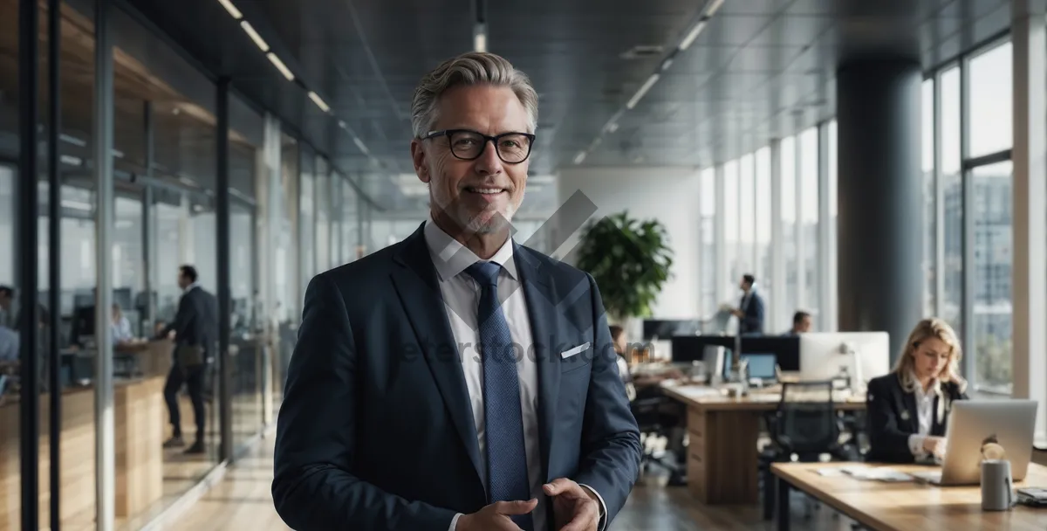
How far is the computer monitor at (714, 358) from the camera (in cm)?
943.8
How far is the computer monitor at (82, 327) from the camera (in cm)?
580.9
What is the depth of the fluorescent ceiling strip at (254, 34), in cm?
787.1
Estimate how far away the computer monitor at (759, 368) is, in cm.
937.5
